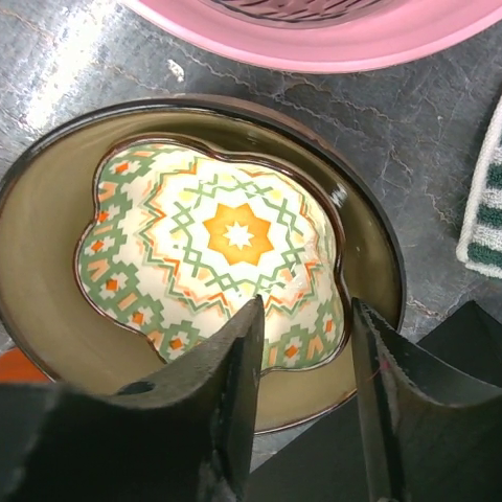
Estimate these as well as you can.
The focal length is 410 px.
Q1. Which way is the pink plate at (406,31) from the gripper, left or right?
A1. Right

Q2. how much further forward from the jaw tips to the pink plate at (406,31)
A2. 5.3 cm

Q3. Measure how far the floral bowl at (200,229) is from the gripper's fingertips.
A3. 5.2 cm

